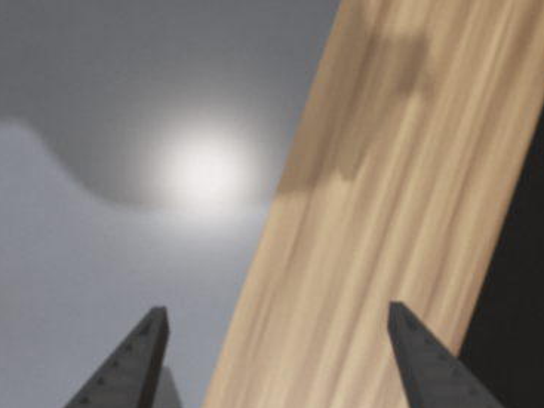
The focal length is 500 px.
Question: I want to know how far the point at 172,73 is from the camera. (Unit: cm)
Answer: Looks like 16.0 centimetres.

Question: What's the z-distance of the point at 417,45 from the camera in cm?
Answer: Close to 16.3 centimetres.

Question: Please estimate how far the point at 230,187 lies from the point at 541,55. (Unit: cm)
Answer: They're about 11.2 centimetres apart.

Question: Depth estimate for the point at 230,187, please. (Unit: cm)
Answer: About 16.4 centimetres from the camera.

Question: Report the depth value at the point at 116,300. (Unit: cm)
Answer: Estimated at 16.7 centimetres.

